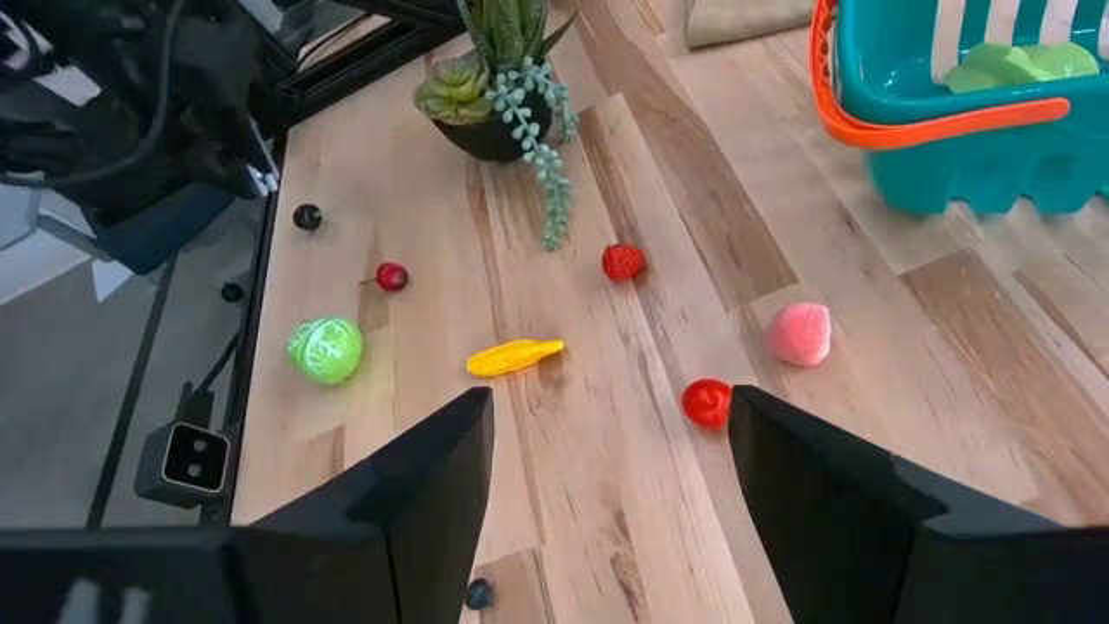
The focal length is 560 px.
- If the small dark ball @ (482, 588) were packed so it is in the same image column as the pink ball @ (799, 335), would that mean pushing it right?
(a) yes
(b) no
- (a) yes
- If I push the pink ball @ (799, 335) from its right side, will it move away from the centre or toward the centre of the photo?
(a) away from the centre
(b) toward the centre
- (b) toward the centre
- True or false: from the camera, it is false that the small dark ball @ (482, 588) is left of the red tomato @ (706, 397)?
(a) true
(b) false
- (b) false
